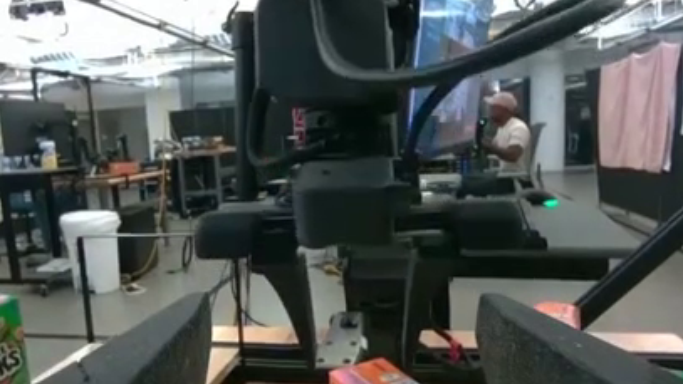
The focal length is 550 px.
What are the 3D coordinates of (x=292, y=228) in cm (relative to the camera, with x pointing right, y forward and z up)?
(-2.9, 31.8, -2.2)

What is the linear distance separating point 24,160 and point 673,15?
5.224 meters

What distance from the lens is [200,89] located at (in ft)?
17.446

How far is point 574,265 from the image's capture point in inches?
37.65

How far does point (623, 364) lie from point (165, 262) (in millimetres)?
4931

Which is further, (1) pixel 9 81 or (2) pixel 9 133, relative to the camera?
(1) pixel 9 81

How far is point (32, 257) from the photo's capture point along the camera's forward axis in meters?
4.356

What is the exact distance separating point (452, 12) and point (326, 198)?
89.6cm

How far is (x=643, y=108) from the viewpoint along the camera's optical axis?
172.20 inches

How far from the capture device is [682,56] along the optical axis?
396.9 cm

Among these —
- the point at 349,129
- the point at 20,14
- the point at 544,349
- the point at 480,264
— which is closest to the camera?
the point at 544,349

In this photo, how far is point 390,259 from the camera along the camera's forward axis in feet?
1.899

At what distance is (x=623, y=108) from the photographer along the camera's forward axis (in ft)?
15.253

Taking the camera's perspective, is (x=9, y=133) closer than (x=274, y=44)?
No

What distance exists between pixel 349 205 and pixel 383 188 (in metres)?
0.017

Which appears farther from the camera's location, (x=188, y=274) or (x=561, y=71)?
(x=561, y=71)

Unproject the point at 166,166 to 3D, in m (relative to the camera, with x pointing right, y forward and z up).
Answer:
(-1.626, 4.950, 0.232)

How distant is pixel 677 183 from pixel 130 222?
4.128 metres

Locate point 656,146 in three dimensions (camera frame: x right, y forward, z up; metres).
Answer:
(2.335, 4.254, 0.330)

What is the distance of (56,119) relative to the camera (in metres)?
4.245

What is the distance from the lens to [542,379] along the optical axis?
8.4 cm

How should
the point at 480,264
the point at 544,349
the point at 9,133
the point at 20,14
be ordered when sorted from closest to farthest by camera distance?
the point at 544,349
the point at 480,264
the point at 9,133
the point at 20,14

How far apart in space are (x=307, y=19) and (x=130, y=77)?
534.6 cm
